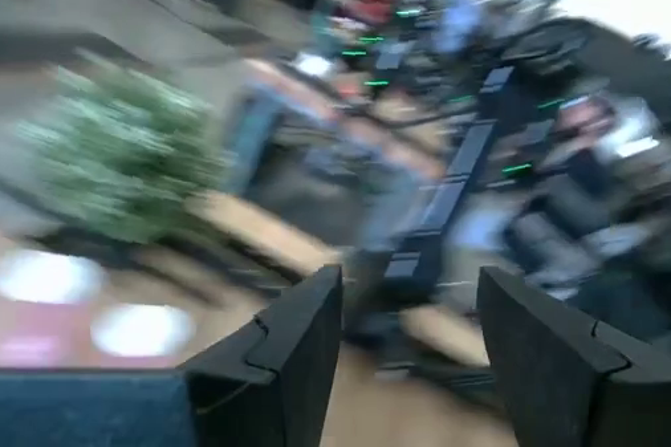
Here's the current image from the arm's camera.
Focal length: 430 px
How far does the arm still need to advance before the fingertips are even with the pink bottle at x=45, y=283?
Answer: ~5.6 in.
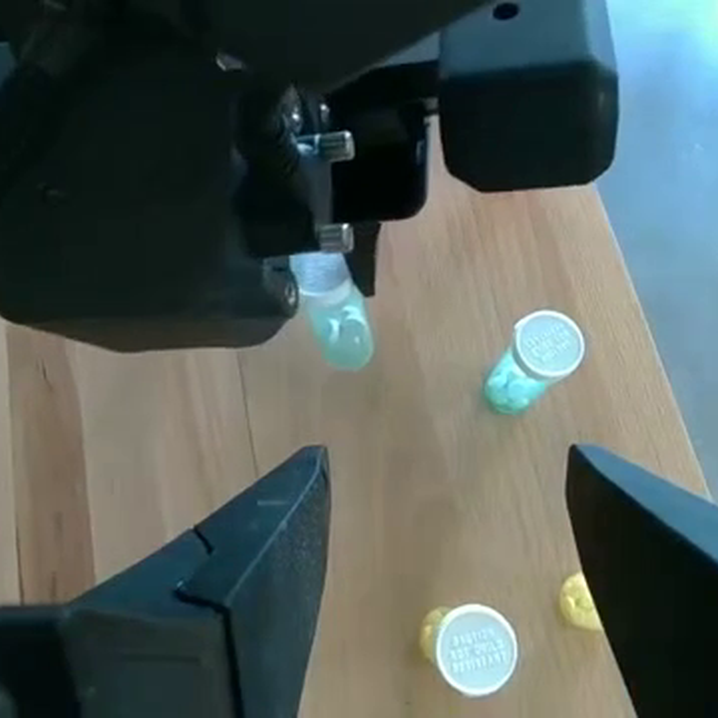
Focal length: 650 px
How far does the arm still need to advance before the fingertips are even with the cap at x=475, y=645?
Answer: ~2.5 in.
